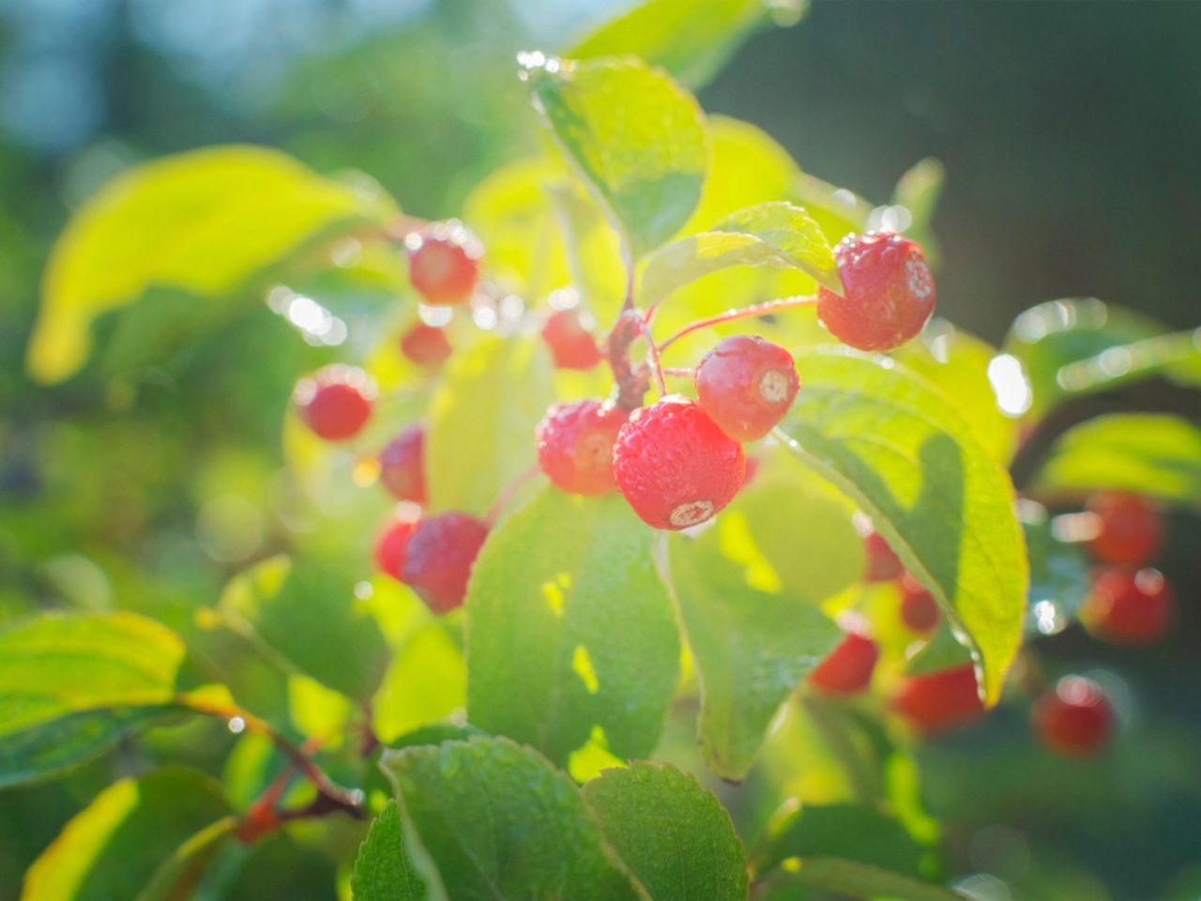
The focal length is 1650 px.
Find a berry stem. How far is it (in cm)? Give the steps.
Pixel: (740, 315)
Edges: (660, 343), (813, 295)
Apparent size = √((813 − 660)² + (343 − 295)²) = 160 px
Actual size ≈ 1.4 cm
Distance from the camera = focal length × actual size / apparent size = 1650 × 1.4 / 160 = 14.4 cm
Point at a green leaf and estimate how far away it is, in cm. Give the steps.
Pixel: (921, 492)
Edges: (818, 352), (1020, 643)
Apparent size = √((1020 − 818)² + (643 − 352)²) = 354 px
Actual size ≈ 3.0 cm
Distance from the camera = focal length × actual size / apparent size = 1650 × 3.0 / 354 = 14.0 cm
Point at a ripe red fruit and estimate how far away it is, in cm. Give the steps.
Pixel: (676, 464)
Edges: (630, 417), (721, 509)
Apparent size = √((721 − 630)² + (509 − 417)²) = 129 px
Actual size ≈ 1.0 cm
Distance from the camera = focal length × actual size / apparent size = 1650 × 1.0 / 129 = 12.8 cm
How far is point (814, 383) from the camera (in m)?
0.147
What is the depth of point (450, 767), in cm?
12.5
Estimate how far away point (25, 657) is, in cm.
16.0
